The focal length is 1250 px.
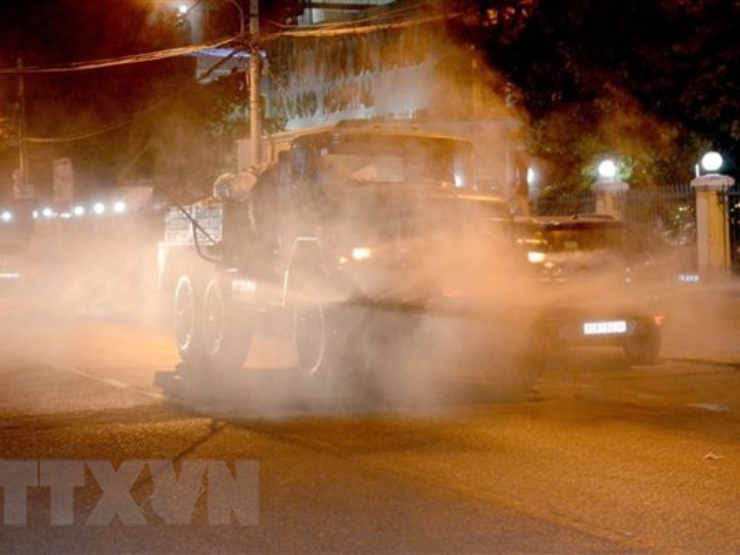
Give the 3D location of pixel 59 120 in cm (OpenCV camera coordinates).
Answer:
(-1138, -577, 4586)

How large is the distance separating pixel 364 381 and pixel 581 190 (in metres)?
12.2

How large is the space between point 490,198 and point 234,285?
351cm

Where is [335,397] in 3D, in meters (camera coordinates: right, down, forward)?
(-0.35, 1.21, 12.56)

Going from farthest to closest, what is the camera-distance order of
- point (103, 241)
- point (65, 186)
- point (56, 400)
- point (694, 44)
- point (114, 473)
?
1. point (65, 186)
2. point (103, 241)
3. point (694, 44)
4. point (56, 400)
5. point (114, 473)

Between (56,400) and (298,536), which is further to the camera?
(56,400)

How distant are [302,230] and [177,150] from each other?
27.3m

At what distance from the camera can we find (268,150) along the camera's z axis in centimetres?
1568

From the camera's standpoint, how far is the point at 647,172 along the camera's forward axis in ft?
82.0

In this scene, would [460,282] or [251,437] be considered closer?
[251,437]

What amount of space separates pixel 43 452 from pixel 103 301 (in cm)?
2265

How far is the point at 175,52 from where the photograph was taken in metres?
26.5

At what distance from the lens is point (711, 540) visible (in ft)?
21.9

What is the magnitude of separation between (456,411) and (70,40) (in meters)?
36.1

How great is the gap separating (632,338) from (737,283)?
221 inches

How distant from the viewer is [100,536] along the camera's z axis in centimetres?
693

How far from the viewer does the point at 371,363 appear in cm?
1335

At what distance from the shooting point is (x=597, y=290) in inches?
569

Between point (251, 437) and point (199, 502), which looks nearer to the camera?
point (199, 502)

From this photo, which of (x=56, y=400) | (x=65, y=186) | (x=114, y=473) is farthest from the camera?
(x=65, y=186)

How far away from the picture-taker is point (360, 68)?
149 feet

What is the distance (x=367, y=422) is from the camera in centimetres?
1079

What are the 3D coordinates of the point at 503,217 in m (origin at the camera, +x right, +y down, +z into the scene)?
(1.46, -0.65, 13.64)
